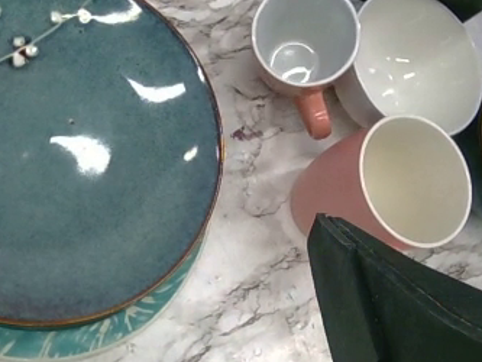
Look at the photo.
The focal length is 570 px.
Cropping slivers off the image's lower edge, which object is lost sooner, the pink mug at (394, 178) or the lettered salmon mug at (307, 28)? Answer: the pink mug
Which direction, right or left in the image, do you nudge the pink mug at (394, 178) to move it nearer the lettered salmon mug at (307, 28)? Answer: left
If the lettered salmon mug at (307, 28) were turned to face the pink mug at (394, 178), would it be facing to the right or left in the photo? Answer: right
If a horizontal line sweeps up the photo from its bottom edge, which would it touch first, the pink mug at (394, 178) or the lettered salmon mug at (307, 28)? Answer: the pink mug
